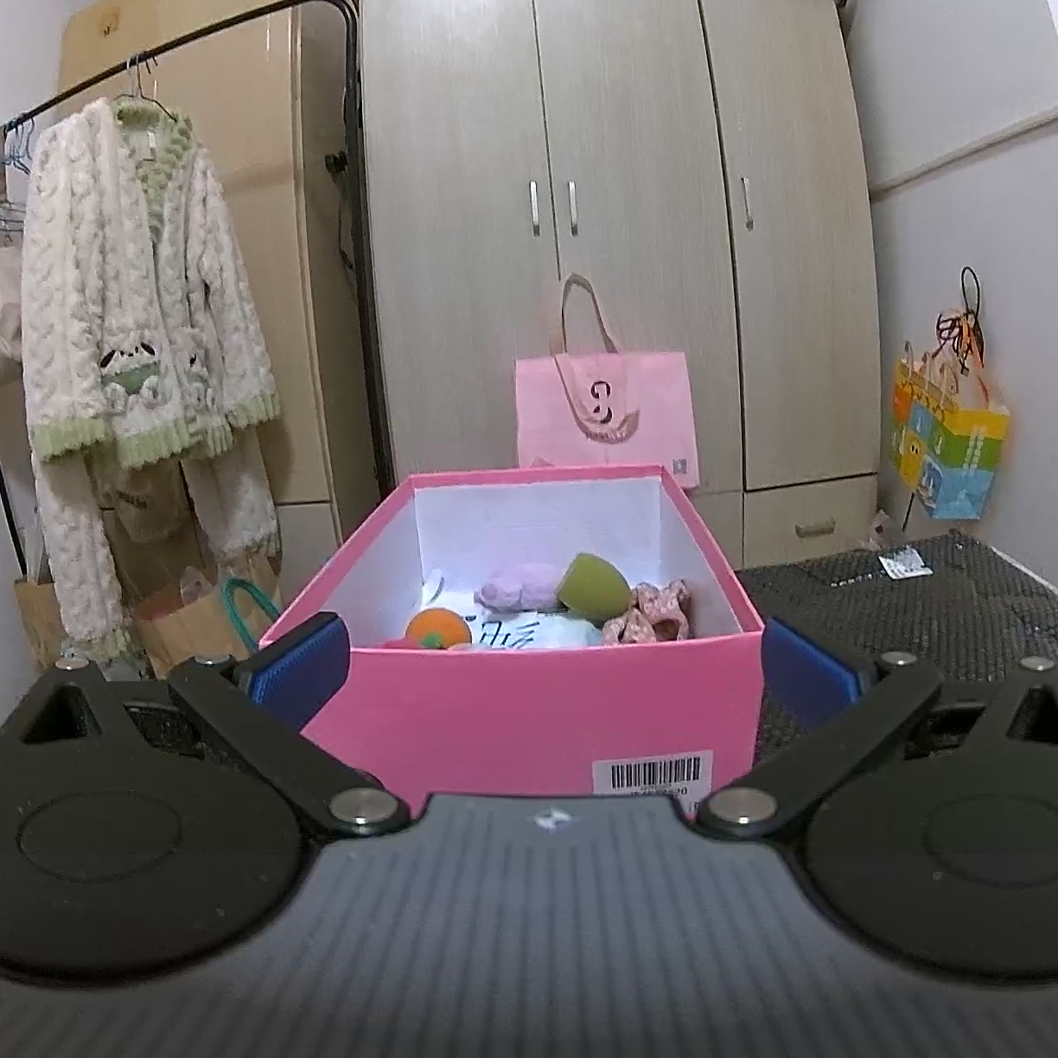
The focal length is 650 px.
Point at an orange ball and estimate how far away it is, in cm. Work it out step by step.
Position in the image: (437, 628)
Edges: (405, 627), (468, 627)
Apparent span = 468 - 405 = 63 px
Actual span ~ 3.9 cm
Depth = focal length * actual span / apparent span = 650 * 3.9 / 63 = 40.2 cm
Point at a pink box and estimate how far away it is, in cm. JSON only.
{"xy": [541, 713], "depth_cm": 23.5}
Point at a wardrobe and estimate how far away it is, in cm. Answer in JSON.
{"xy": [610, 220], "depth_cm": 117.2}
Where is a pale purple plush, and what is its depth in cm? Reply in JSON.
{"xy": [519, 585], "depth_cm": 43.8}
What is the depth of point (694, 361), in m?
1.244
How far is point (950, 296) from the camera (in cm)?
100.5
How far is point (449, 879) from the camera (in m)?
0.048
